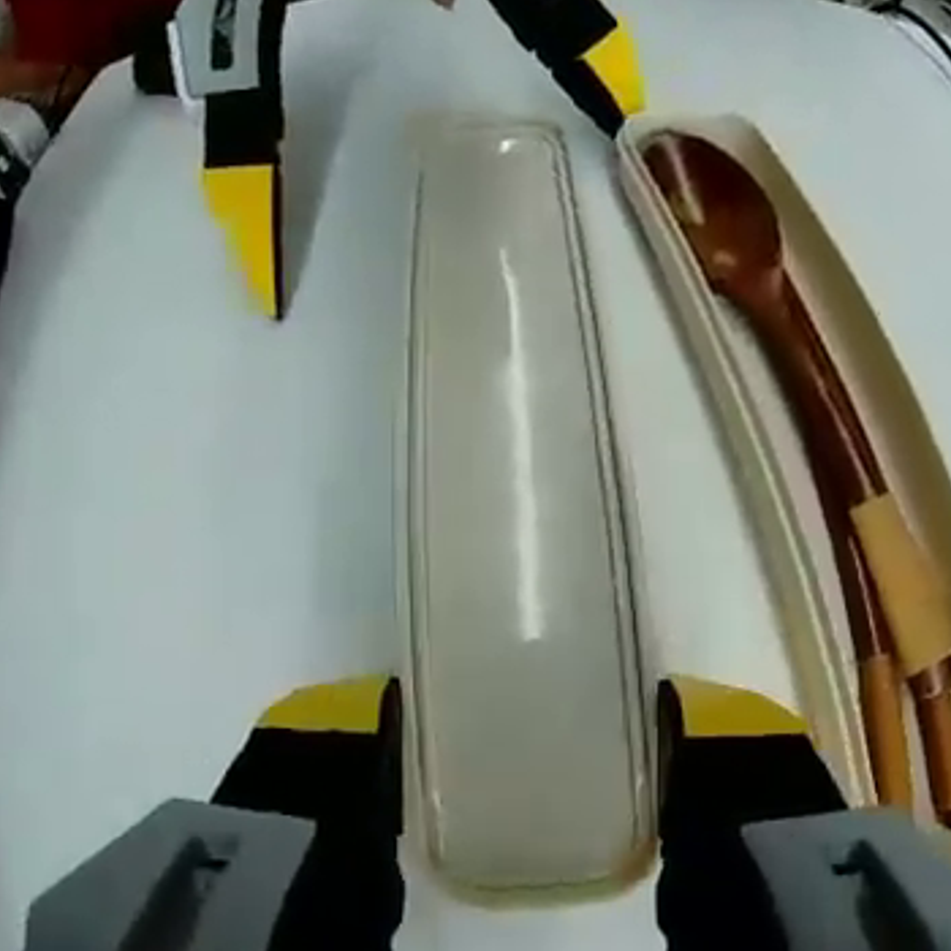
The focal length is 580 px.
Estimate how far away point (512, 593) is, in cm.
12.8
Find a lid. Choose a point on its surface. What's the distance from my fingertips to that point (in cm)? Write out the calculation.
Where the fingertips would meet: at (564, 665), depth ≈ 12.8 cm
Lid: at (528, 585), depth ≈ 12.9 cm
Ahead = object depth - fingertip depth = 12.9 - 12.8 = 0.1 cm
Right of the fingertips ≈ -0.9 cm
Down from the fingertips ≈ -2.0 cm
Distance = √(ahead² + right² + down²) = √(0.1² + (-0.9)² + (-2.0)²) = 2.2 cm
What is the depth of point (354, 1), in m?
0.262
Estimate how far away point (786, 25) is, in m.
0.254
